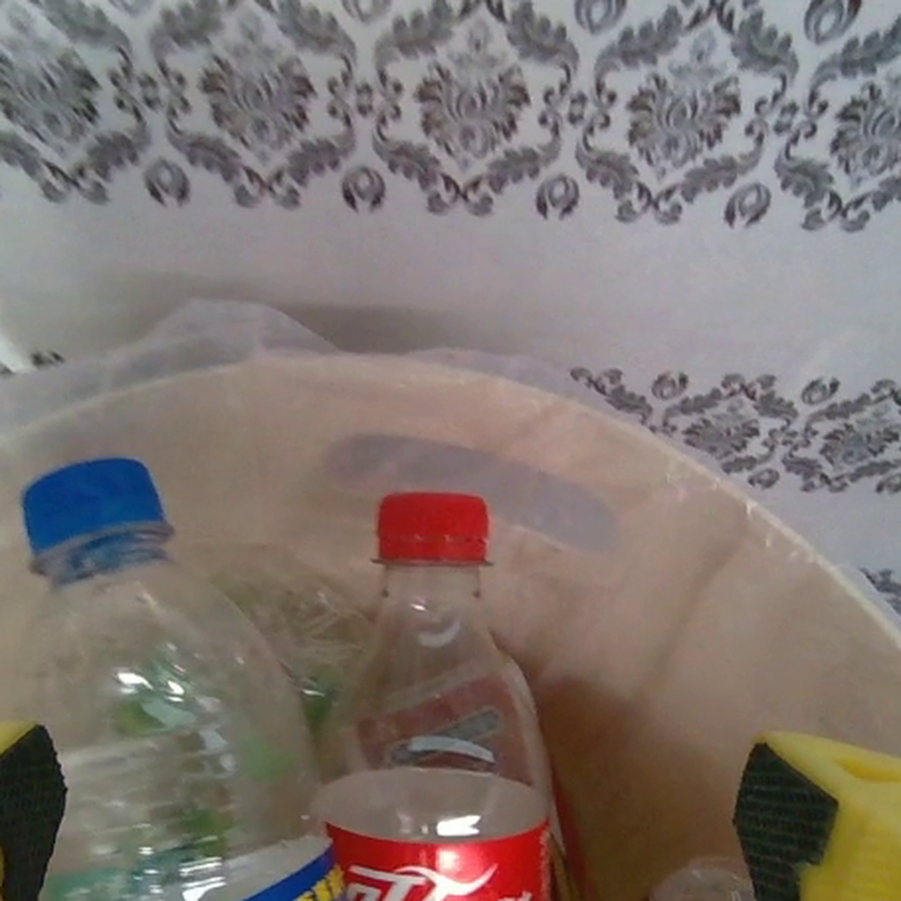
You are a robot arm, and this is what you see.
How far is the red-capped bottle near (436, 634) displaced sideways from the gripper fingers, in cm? right by 1.1 cm
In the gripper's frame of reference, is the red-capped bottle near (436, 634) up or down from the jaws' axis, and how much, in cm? down by 6.4 cm
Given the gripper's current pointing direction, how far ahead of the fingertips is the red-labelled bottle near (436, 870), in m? 0.048 m
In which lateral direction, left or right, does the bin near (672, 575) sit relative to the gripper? right
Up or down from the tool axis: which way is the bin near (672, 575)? down
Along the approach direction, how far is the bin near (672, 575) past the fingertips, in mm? 108 mm
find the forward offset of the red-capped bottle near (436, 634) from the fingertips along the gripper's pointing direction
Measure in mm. 111 mm
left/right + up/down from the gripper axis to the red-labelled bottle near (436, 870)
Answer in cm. right by 0.9 cm; down by 8.2 cm
